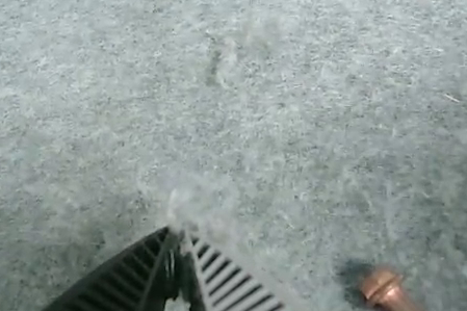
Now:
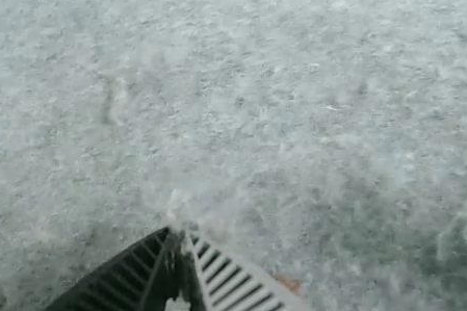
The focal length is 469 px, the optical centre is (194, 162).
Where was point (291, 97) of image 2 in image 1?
[409, 81]
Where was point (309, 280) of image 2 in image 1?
[413, 275]
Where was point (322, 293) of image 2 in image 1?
[427, 291]
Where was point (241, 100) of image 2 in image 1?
[353, 78]
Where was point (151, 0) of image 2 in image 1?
out of view
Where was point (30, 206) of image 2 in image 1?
[131, 156]
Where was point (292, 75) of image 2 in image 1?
[412, 58]
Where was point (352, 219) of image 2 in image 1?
[466, 220]
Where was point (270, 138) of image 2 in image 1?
[382, 122]
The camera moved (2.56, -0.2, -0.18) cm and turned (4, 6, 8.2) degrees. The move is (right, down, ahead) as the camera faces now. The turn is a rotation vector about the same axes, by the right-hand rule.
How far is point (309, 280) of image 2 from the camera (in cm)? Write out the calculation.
Same point in image 1: (413, 275)
Lens distortion: small
Without the rotation = (413, 275) rotated by (-4, -6, -8.2) degrees = (374, 276)
Shift in x = 374 - 309 = 65 px
Pixels from centre = 374 - 194 = 180 px
Depth = (focal length · move right - pixels from centre · move ahead) / shift = (469 · 2.56 - 180 · (-0.18)) / 65 = (1200.64 - (-32.4)) / 65 = 1233.04 / 65 = 19.0 cm
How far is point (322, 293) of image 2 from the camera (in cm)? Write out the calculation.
Same point in image 1: (427, 291)
Lens distortion: small
Without the rotation = (427, 291) rotated by (-4, -6, -8.2) degrees = (390, 289)
Shift in x = 390 - 322 = 68 px
Pixels from centre = 390 - 194 = 196 px
Depth = (focal length · move right - pixels from centre · move ahead) / shift = (469 · 2.56 - 196 · (-0.18)) / 68 = (1200.64 - (-35.28)) / 68 = 1235.92 / 68 = 18.2 cm
